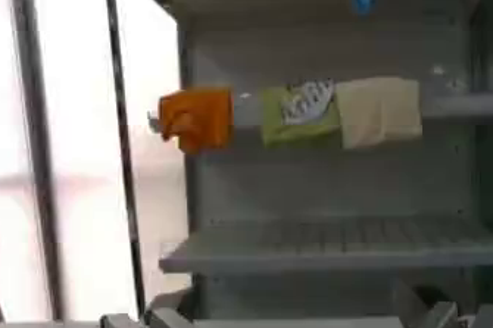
In the real world, how wide is the cloth located at (377, 102)?

The width of the cloth located at (377, 102) is 0.186 m.

